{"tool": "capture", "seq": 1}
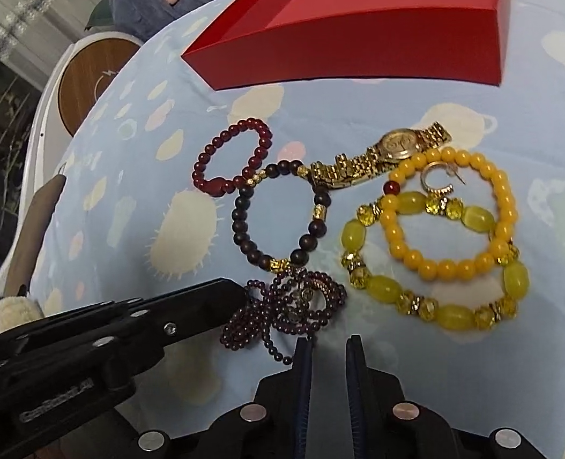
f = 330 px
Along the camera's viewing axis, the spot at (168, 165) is 0.265 m out.
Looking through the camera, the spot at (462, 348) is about 0.102 m away.
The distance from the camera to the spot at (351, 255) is 0.139 m.
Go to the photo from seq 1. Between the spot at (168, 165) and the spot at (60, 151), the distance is 0.994 m.
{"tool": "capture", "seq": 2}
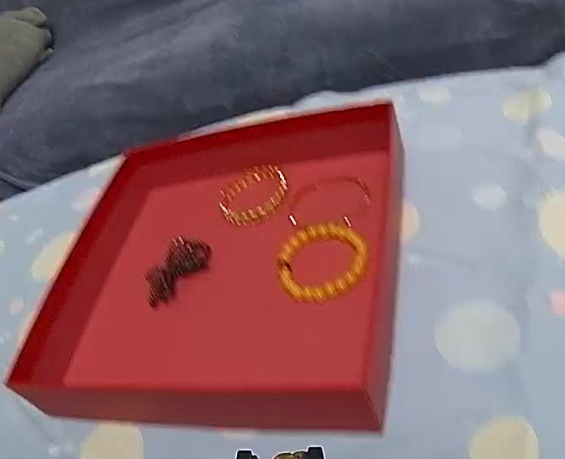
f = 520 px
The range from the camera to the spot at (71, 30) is 1.310 m.
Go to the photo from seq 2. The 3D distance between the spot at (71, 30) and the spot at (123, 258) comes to 1.158 m.
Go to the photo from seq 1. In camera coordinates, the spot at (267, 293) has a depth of 0.152 m.
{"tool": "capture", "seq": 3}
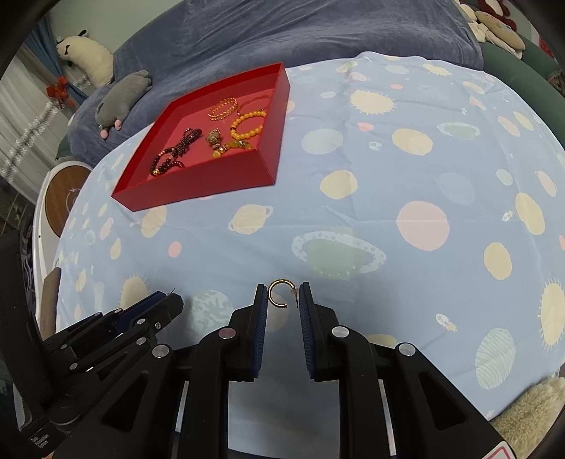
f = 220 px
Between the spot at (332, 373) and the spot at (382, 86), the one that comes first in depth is the spot at (332, 373).
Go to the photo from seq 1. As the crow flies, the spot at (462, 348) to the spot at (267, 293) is 0.089 m.
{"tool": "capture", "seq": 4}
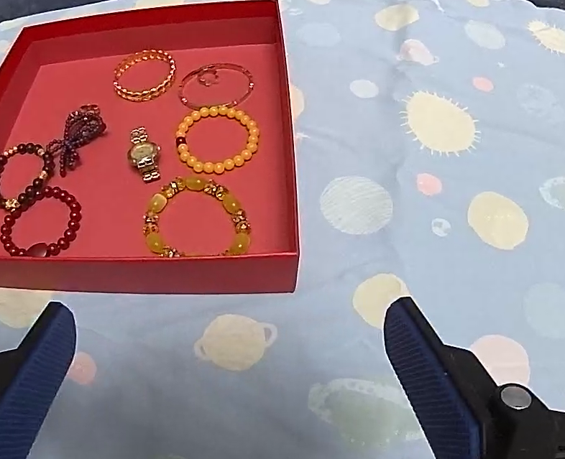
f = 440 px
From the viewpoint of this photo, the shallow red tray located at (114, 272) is 0.233 m away.
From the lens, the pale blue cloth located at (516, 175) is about 0.305 m away.
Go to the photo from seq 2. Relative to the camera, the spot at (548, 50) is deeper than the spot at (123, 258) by 0.355 m.
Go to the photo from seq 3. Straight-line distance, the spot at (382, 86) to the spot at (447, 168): 0.185 m.
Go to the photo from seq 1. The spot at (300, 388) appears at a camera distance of 0.086 m.
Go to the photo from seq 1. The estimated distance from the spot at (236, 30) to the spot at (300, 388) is 0.315 m.
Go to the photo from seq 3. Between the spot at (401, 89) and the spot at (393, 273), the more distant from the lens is the spot at (401, 89).
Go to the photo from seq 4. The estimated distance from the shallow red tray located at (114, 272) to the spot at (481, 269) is 0.223 m.
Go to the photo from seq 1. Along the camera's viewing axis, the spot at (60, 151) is 0.948 m out.
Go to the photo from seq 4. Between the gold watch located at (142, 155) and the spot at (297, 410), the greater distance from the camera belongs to the gold watch located at (142, 155).
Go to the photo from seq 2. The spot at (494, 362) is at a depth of 0.252 m.
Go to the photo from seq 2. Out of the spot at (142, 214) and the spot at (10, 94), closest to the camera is the spot at (142, 214).
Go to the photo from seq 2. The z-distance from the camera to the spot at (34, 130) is 1.017 m.
